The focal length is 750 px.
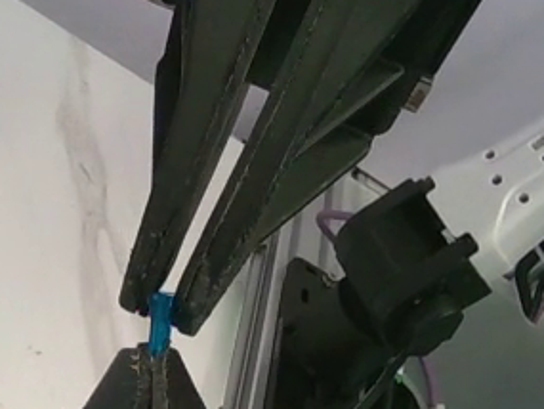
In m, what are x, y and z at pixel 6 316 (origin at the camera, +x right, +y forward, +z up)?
(-0.152, 0.410, -0.064)

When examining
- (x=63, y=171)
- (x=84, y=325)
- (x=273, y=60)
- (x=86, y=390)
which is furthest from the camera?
(x=63, y=171)

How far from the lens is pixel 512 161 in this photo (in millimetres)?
451

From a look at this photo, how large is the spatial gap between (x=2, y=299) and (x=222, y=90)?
12.74 inches

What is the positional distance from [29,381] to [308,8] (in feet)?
1.029

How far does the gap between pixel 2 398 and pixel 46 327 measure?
6.0 centimetres

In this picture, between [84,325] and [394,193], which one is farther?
[394,193]

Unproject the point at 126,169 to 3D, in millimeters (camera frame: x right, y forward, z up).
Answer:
(-114, 580, 28)

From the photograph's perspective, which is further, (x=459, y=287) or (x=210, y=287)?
(x=459, y=287)

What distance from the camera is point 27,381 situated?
15.32 inches

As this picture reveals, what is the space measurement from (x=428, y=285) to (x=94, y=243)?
216mm

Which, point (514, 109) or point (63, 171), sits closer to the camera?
point (63, 171)

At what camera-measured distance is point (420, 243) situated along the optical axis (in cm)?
46.0

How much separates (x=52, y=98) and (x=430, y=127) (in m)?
0.383

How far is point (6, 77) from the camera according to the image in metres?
0.568

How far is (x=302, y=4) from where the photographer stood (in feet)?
0.466

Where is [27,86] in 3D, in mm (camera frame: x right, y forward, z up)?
(-193, 577, 93)

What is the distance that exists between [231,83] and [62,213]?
0.385 metres

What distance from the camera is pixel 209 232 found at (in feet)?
0.480

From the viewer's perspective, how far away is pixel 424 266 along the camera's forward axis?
44.9 centimetres

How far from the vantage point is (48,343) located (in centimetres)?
41.5

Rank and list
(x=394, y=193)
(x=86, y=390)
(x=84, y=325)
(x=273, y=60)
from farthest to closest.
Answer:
(x=394, y=193)
(x=84, y=325)
(x=86, y=390)
(x=273, y=60)

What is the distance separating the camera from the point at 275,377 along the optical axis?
49.5 cm
